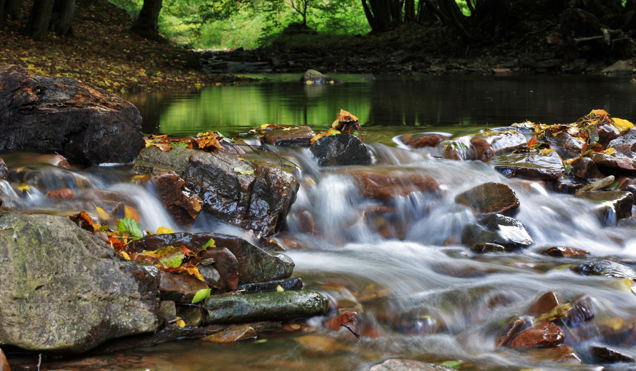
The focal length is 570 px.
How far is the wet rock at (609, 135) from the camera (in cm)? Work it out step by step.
Edges: (598, 142), (618, 129)
Physical size ≈ 29.8 cm
Size in pixels = √((618 − 598)² + (142 − 129)²) = 24 px
Distance = focal length × physical size / size in pixels = 570 × 29.8 / 24 = 707.8 cm
